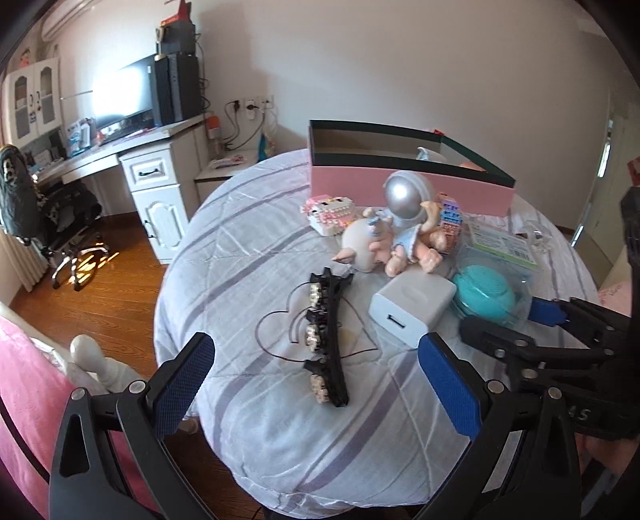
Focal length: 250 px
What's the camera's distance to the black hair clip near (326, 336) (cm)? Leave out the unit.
12.8
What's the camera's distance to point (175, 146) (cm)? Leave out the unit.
84.3
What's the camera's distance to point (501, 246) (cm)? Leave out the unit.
16.3
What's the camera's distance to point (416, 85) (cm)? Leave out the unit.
109.2
